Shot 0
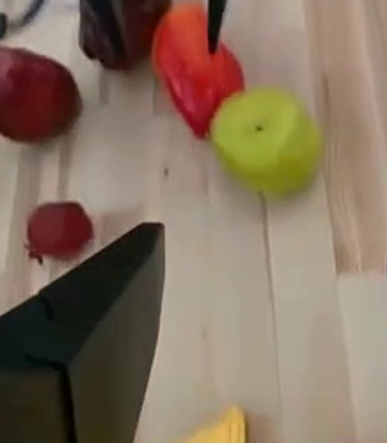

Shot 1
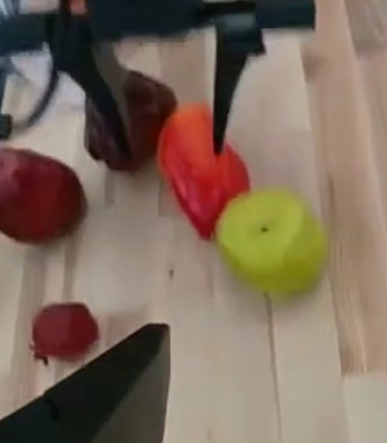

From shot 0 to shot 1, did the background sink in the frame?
Yes

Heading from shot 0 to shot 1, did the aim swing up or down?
Up

